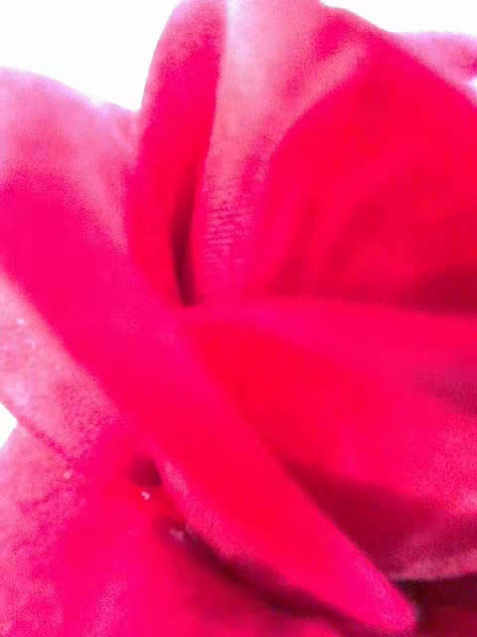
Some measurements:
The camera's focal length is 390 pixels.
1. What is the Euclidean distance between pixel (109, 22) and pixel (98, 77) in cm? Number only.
4.1
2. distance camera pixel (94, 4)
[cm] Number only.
27.2
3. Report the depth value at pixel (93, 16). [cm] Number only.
27.1
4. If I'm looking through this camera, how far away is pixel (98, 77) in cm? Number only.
27.2
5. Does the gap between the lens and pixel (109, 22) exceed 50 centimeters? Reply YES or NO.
NO
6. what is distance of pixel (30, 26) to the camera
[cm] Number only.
26.2
